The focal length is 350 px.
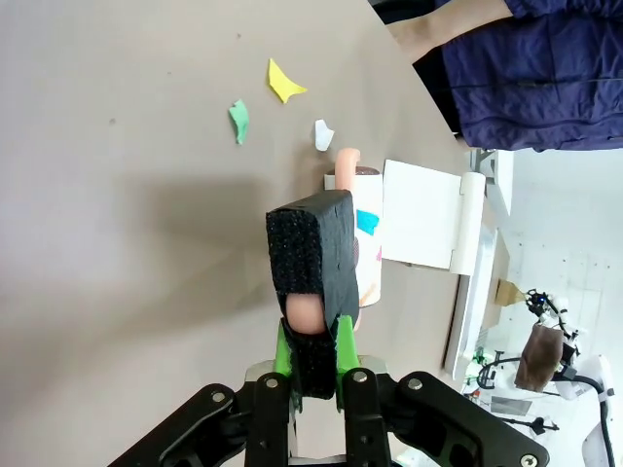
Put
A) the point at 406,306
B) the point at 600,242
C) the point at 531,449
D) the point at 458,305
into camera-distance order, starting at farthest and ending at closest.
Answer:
the point at 600,242 → the point at 458,305 → the point at 406,306 → the point at 531,449

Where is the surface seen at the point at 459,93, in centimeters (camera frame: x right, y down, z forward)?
(26.9, -29.9, 58.6)

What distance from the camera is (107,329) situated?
0.14 meters

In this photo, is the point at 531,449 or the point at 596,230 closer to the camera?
the point at 531,449

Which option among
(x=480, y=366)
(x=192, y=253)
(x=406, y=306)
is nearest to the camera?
(x=192, y=253)

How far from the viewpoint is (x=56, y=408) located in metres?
0.12

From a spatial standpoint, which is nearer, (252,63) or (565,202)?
(252,63)

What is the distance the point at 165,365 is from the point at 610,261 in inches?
161.71

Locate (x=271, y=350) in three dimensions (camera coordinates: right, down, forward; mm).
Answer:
(-34, 72, 245)

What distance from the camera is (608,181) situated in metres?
2.77

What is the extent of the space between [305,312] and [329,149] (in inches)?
7.16

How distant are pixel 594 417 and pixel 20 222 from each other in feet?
13.72

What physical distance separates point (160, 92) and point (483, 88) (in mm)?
601

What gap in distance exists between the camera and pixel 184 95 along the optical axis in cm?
16.2

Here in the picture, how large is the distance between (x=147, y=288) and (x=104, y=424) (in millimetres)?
78

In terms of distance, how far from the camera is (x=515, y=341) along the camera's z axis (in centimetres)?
313.5

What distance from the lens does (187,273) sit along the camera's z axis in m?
0.18

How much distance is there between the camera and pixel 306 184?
25.4cm

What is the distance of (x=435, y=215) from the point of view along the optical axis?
352 millimetres

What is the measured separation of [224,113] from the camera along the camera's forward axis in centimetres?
18.6

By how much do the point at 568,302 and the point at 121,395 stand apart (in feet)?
13.10

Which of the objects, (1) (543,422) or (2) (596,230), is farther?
(2) (596,230)

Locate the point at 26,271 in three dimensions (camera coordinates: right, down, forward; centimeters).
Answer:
(-12.1, 0.9, 11.0)
